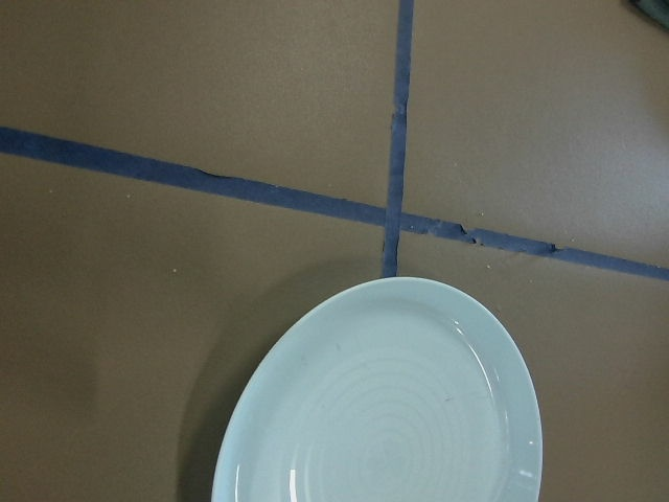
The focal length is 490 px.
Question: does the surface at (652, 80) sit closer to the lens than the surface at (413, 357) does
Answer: No

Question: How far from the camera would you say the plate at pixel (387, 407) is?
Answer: The camera sees the plate at pixel (387, 407) at a depth of 25.2 cm.

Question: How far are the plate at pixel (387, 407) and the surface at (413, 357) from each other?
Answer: The segment joining the plate at pixel (387, 407) and the surface at (413, 357) has a length of 3.0 cm.

